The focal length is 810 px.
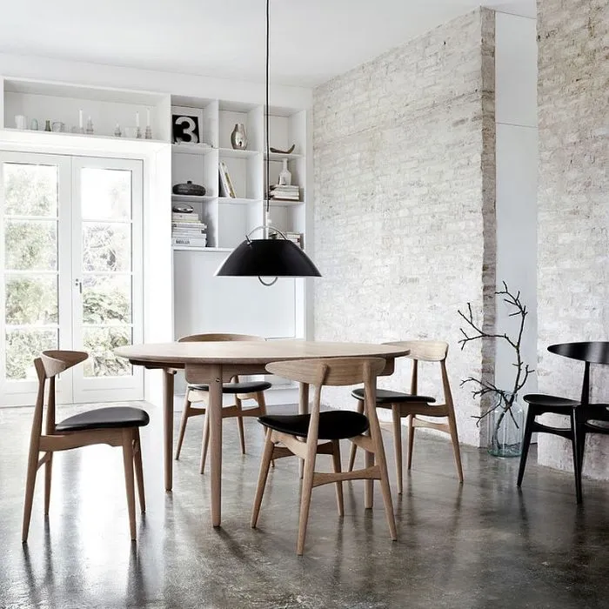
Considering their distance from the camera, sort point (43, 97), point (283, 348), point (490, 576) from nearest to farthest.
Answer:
point (490, 576), point (283, 348), point (43, 97)

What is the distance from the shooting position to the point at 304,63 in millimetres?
7078

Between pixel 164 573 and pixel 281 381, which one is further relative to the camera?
pixel 281 381

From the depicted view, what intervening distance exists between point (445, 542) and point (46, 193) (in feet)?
17.7

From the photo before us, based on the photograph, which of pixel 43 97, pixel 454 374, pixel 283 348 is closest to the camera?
pixel 283 348

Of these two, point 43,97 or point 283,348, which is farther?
point 43,97

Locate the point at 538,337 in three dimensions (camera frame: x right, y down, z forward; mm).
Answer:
(1504, 216, 5199)

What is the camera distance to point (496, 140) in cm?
575

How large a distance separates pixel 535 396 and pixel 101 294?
4.52 m

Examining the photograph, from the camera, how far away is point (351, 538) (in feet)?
11.8

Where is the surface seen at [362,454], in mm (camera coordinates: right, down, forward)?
(391, 1013, 5453)

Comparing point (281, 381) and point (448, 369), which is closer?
point (448, 369)

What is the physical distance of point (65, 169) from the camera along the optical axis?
756cm

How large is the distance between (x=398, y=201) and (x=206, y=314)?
86.7 inches

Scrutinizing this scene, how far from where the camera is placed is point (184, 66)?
281 inches

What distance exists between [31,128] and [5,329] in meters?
1.83

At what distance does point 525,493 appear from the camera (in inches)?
174

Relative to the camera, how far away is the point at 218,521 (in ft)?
12.4

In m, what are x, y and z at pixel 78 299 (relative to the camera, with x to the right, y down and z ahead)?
(-2.13, -0.05, 7.62)

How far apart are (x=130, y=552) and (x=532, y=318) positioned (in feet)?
11.9

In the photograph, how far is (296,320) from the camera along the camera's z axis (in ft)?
26.4

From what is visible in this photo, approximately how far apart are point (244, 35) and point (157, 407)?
3425 millimetres

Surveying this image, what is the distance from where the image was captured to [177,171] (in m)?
7.71
